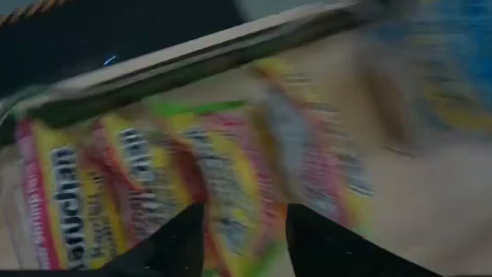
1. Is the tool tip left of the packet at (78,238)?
No
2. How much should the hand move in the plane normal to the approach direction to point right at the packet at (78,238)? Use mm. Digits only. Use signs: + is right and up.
(-82, -28)
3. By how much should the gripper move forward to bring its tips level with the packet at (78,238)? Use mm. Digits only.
28
